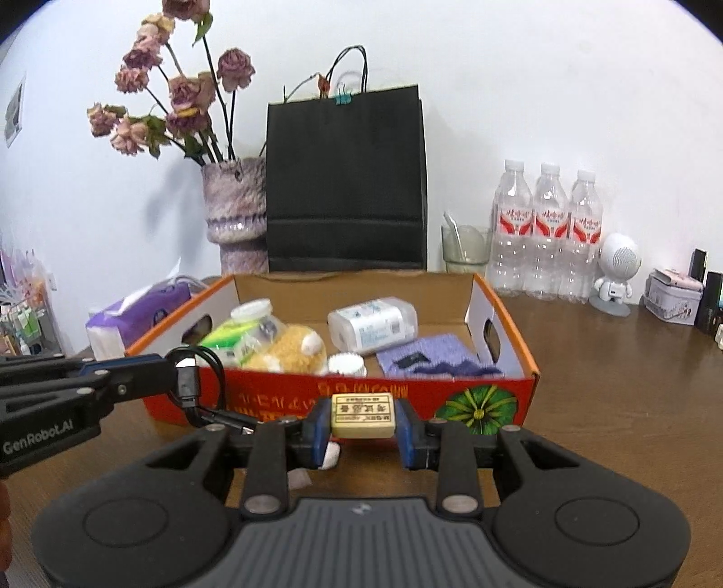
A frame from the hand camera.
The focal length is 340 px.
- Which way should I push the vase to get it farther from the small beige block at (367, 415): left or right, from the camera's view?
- left
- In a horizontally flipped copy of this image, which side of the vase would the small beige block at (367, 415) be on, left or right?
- left
